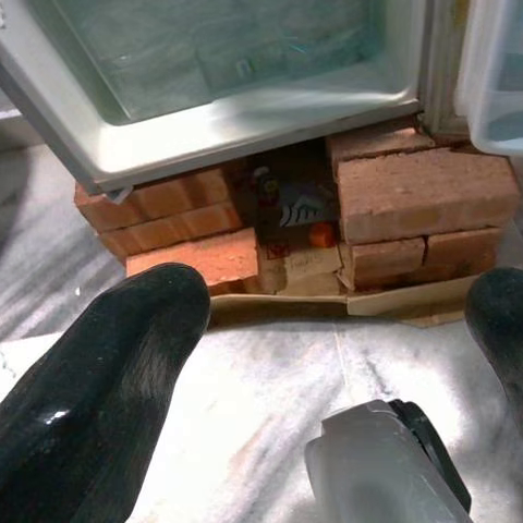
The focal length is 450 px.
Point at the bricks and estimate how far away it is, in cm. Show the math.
Location: (425, 196)
Edges: (340, 204), (517, 183)
Size in pixels = √((517 − 340)² + (204 − 183)²) = 178 px
Real size ≈ 21.0 cm
Depth = focal length × real size ÷ size in pixels = 450 × 21.0 ÷ 178 = 53.1 cm
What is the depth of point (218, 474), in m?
0.574
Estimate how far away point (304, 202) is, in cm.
79.4
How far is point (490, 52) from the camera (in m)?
0.360
